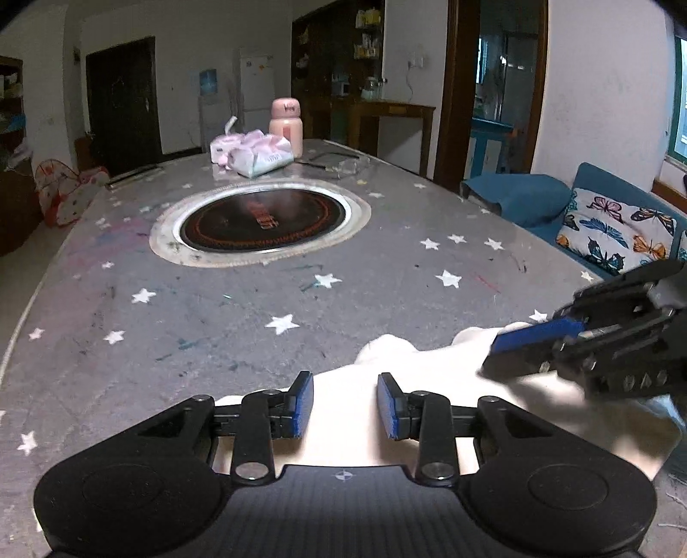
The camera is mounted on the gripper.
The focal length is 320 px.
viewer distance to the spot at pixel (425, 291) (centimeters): 28.8
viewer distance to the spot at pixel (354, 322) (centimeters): 25.1
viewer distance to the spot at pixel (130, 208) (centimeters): 47.8
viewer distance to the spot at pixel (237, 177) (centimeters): 58.5
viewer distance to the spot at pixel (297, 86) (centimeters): 390.3
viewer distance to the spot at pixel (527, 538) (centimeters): 3.6
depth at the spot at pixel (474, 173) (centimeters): 285.1
